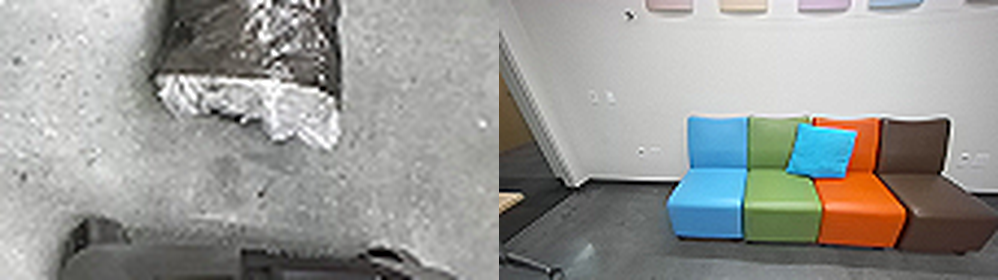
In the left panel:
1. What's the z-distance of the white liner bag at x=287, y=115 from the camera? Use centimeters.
Roughly 58.2 cm.
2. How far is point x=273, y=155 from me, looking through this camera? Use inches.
Point x=273, y=155 sits about 31.8 in away.
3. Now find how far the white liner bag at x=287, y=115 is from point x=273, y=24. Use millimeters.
About 132 mm apart.
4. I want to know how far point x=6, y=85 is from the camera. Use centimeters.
57.8 cm from the camera.
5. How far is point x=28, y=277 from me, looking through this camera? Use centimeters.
59.4 cm or so.
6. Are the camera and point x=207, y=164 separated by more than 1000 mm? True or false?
false
